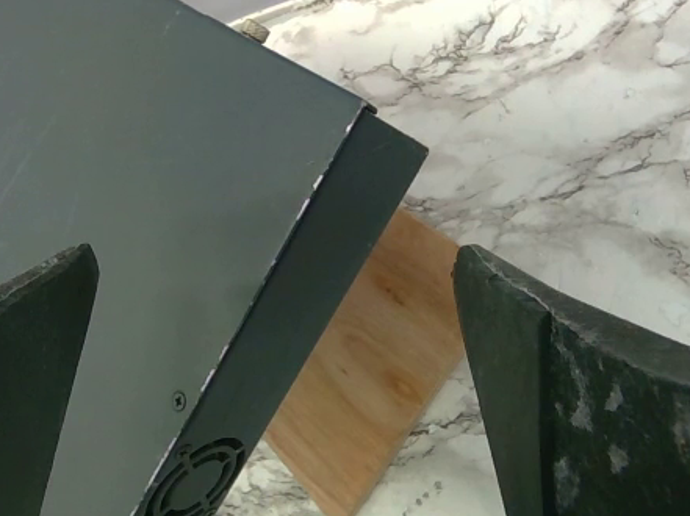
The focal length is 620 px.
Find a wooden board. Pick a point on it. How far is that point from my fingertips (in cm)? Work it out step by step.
Where the fingertips would meet: at (271, 260), depth ~ 14.9 cm
Wooden board: at (390, 346), depth ~ 46.1 cm
Ahead = object depth - fingertip depth = 46.1 - 14.9 = 31.2 cm
Right of the fingertips ~ 7.7 cm
Down from the fingertips ~ 10.6 cm
Distance = sqrt(ahead**2 + right**2 + down**2) = sqrt(31.2**2 + 7.7**2 + 10.6**2) = 33.8 cm
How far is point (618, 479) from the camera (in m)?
0.073
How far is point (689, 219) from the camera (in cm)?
37.7
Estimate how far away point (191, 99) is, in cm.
19.7
